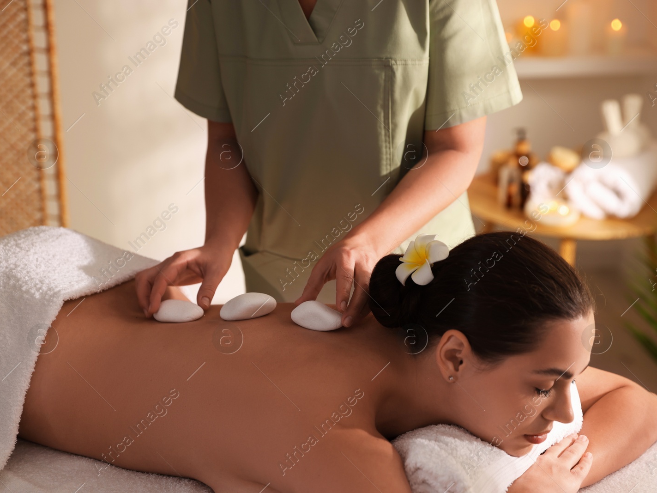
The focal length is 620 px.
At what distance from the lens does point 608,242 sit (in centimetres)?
320

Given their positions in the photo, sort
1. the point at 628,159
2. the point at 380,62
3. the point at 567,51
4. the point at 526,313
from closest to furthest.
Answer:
the point at 526,313, the point at 380,62, the point at 628,159, the point at 567,51

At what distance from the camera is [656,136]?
2.85 meters

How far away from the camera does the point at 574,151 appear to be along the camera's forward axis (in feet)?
8.55

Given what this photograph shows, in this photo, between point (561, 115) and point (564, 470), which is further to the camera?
point (561, 115)

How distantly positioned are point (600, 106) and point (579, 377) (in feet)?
7.28

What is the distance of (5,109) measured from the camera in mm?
2279

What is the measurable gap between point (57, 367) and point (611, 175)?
1.99m

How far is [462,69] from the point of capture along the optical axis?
1.15 m

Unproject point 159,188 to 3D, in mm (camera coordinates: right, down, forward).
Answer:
(-723, -248, 2666)

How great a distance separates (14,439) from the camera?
93cm

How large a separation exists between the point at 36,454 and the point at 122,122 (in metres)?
1.81

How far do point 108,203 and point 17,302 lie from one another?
1697 millimetres

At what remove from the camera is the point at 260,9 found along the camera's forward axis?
122cm

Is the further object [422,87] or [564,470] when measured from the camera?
[422,87]

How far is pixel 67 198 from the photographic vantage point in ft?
8.50

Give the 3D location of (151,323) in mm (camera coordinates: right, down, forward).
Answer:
(-301, 131, 1058)

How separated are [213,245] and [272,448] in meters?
0.50

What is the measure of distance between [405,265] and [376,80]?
402mm

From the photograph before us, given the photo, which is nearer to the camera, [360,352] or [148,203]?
[360,352]

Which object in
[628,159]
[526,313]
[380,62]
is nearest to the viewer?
[526,313]

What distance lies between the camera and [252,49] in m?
1.23

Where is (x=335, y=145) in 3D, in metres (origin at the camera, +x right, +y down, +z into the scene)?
(0.01, -0.20, 1.22)
